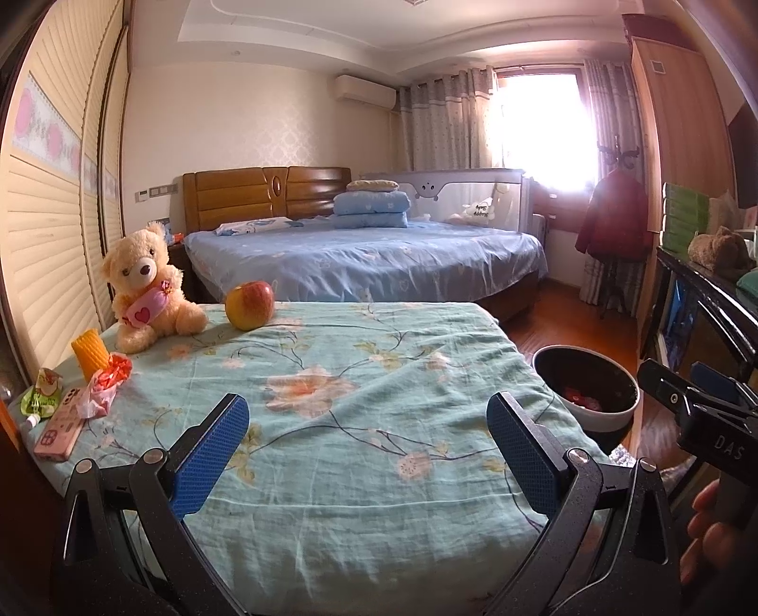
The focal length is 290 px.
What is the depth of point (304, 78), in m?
2.36
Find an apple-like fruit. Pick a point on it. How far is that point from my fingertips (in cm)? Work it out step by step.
Where the fingertips would meet: pixel (364, 388), depth ≈ 13.1 cm
Apple-like fruit: pixel (248, 304), depth ≈ 46.5 cm
Forward = object depth - fingertip depth = 46.5 - 13.1 = 33.4 cm
Right of the fingertips ≈ -19.4 cm
Down from the fingertips ≈ -4.7 cm
Distance = sqrt(forward^2 + right^2 + down^2) = sqrt(33.4^2 + (-19.4)^2 + (-4.7)^2) = 38.9 cm
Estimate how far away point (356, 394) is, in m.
0.32
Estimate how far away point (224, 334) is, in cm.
47.3
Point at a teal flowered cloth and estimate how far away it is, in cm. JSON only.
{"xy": [364, 493], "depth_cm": 19.8}
